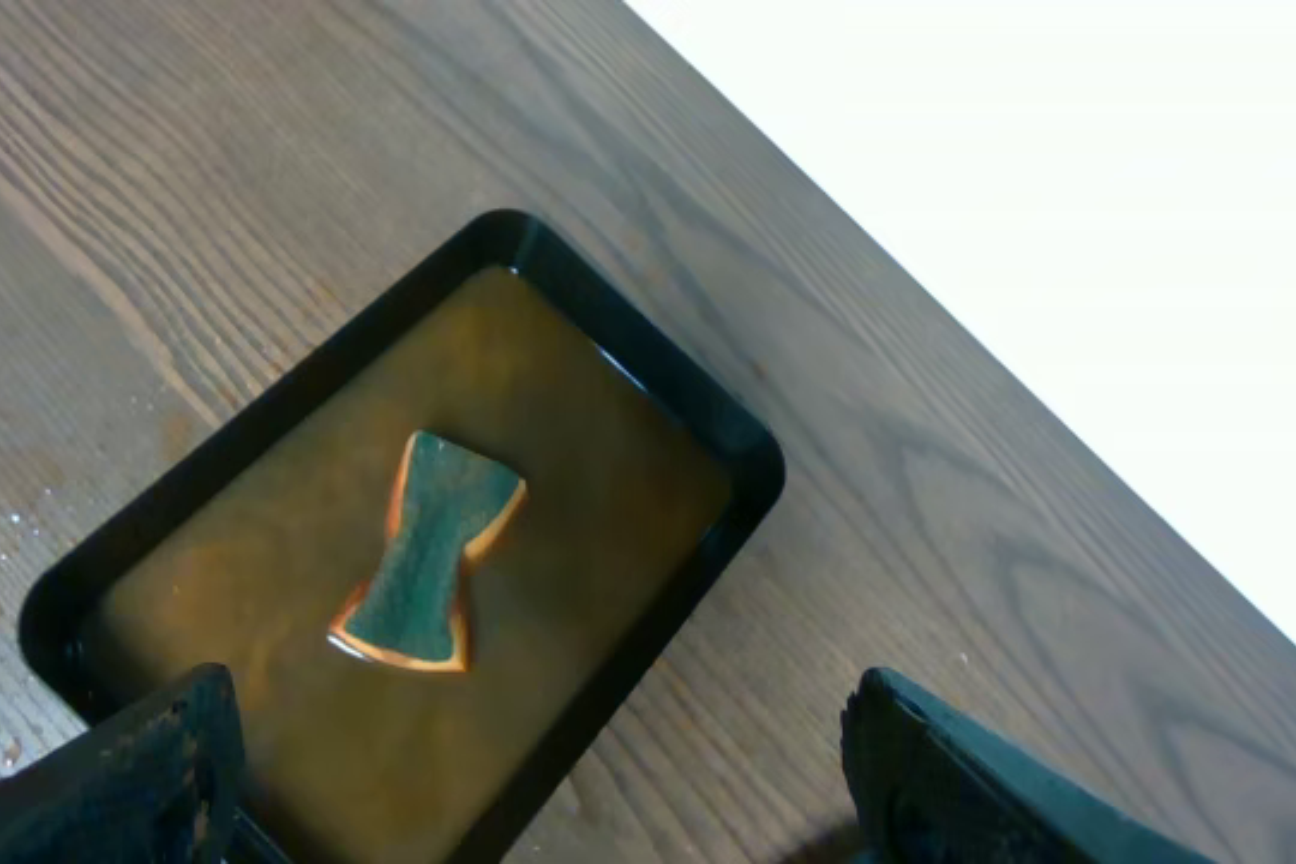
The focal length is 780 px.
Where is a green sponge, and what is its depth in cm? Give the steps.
Position in the image: (430, 550)
Opposite edges: (391, 663), (476, 455)
Size in the image = sqrt((476 - 391)^2 + (663 - 455)^2) = 225 px
Physical size: about 9.0 cm
Distance = focal length * physical size / size in the image = 780 * 9.0 / 225 = 31.2 cm
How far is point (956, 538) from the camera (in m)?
0.413
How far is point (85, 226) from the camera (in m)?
0.355
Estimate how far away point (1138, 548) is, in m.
0.441
